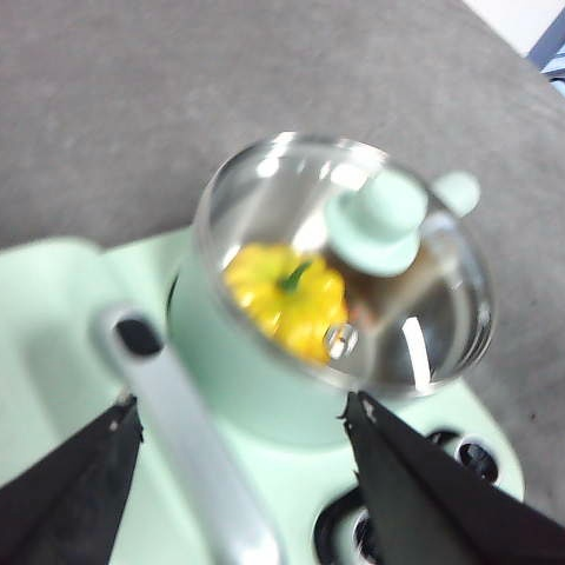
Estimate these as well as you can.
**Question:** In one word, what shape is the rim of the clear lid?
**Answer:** Round

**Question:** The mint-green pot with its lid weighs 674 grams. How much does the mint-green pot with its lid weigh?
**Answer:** The mint-green pot with its lid weighs 674 grams.

**Question:** Relative to the gripper, how far over to the left or right is the lid at (x=413, y=319)?
**Answer:** Taken left-right from the claw, the lid at (x=413, y=319) is located 3.9 in right.

**Question:** how much to nudge the hand left or right for the yellow pumpkin at (x=286, y=296)
**Answer:** Laterally, the yellow pumpkin at (x=286, y=296) lies away from the gripper tips by 0.8 in right.

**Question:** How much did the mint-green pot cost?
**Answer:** Can't tell from the photo.

**Question:** Along the approach axis only, how far from the fingertips to the yellow pumpkin at (x=286, y=296)?
**Answer:** In the gripper's forward direction, the gap from the tips to the yellow pumpkin at (x=286, y=296) measures 6.5 in.

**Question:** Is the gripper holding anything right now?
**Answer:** No, its jaws are open and don't appear to be holding anything.

